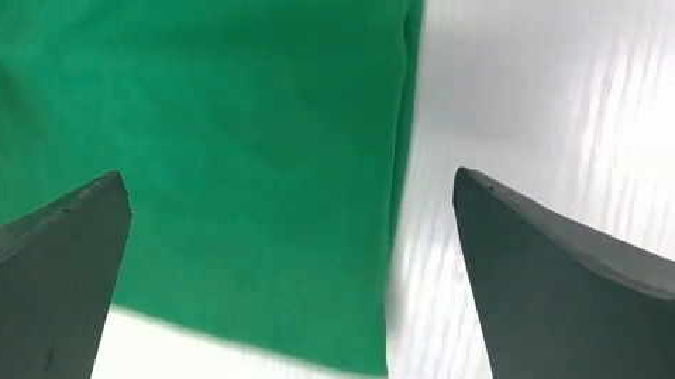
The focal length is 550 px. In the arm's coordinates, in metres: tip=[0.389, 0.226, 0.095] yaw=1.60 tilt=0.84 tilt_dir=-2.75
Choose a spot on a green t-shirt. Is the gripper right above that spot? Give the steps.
Green t-shirt: pixel (197, 112)
Where the gripper would land: (369, 137)
Error right in the picture ≈ -0.082 m
Error up in the picture ≈ 0.007 m
Picture right, in the arm's axes = (cos(yaw), sin(yaw)) = (cos(1.60), sin(1.60)) = (-0.029, 1.000)
Picture up, in the arm's axes = (-sin(yaw), cos(yaw)) = (-1.000, -0.029)
Move = error right * picture right + error up * picture up = -0.082 * (-0.029, 1.000) + 0.007 * (-1.000, -0.029) = (-0.005, -0.082) m
New position = tip + move = (0.389, 0.226) + (-0.005, -0.082) = (0.384, 0.144) m
Distance to move = sqrt((-0.005)^2 + (-0.082)^2) = 0.082 m
Lined up (within 0.02 m)? 0.082 >= 0.02, so no
